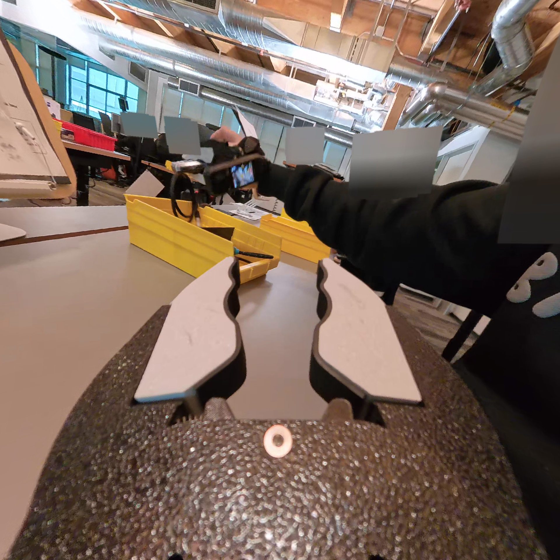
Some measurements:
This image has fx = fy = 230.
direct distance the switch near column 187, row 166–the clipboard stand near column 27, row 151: 0.228m
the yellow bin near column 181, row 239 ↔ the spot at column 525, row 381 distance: 0.522m
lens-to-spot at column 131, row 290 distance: 0.365m
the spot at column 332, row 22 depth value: 3.062m
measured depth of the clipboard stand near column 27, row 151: 0.357m
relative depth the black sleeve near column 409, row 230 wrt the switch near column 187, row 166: -0.070m
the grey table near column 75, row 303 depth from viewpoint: 0.301m
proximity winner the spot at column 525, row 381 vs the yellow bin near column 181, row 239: The spot at column 525, row 381
